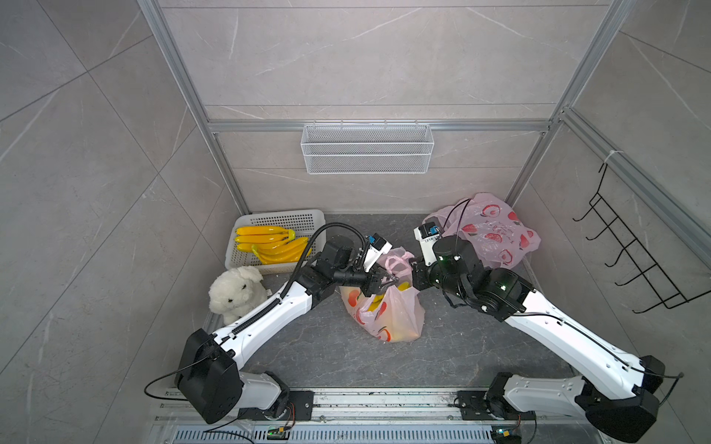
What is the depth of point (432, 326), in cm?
89.9
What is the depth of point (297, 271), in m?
0.56
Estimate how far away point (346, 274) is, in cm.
63.9
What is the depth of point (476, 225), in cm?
108.5
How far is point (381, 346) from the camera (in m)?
0.86
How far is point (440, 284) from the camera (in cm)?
56.4
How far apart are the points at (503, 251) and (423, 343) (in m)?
0.46
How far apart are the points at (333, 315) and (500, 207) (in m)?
0.77
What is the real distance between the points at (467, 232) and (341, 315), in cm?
59.2
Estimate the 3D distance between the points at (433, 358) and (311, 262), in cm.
51.0
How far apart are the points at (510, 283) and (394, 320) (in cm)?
37.8
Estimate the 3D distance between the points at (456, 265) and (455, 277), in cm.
3.0
